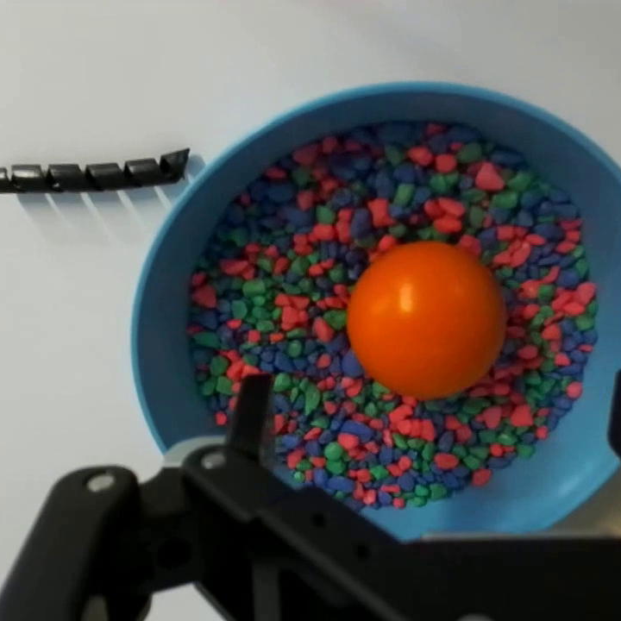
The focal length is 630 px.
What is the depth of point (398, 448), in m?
0.249
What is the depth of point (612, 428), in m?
0.159
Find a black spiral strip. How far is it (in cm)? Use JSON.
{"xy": [65, 178], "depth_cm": 23.9}
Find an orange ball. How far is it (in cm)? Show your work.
Pixel: (424, 309)
Edge pixels: (347, 319), (505, 319)
Apparent size = 505 - 347 = 158 px
Actual size ≈ 5.0 cm
Depth = focal length * actual size / apparent size = 630 * 5.0 / 158 = 19.9 cm
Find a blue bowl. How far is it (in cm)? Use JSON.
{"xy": [540, 488], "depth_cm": 23.7}
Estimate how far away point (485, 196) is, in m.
0.207
